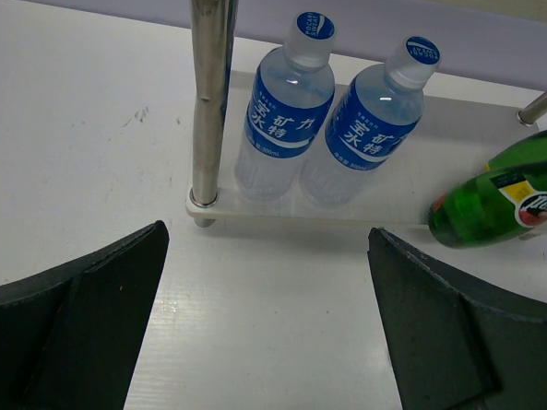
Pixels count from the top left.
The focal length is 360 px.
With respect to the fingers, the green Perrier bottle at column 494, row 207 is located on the right.
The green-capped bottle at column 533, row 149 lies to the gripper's right.
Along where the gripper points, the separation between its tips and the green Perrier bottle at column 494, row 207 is 5.1 inches.
